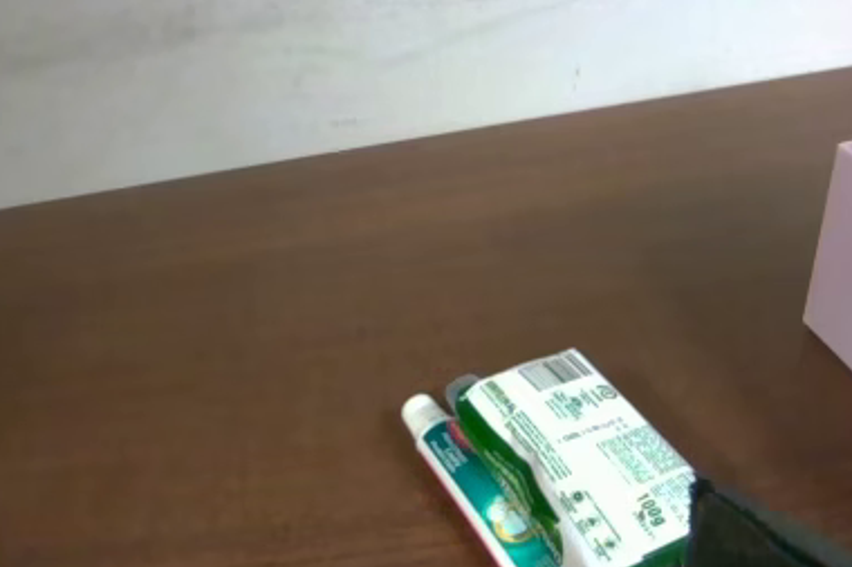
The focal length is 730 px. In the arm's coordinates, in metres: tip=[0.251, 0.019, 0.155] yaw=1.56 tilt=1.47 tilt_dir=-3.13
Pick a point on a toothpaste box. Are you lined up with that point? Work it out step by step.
Toothpaste box: at (586, 462)
Spot straight below the gripper: below the image
Error right in the image ≈ 0.062 m
Error up in the image ≈ 0.111 m
Image right, in the arm's axes = (cos(yaw), sin(yaw)) = (cos(1.56), sin(1.56)) = (0.011, 1.000)
Image up, in the arm's axes = (-sin(yaw), cos(yaw)) = (-1.000, 0.011)
Move = error right × image right + error up × image up = 0.062 × (0.011, 1.000) + 0.111 × (-1.000, 0.011) = (-0.110, 0.063) m
New position = tip + move = (0.251, 0.019) + (-0.110, 0.063) = (0.141, 0.082) m
Length of the move = √((-0.110)² + 0.063²) = 0.127 m
Lined up (within 0.02 m)? 0.127 ≥ 0.02, so no
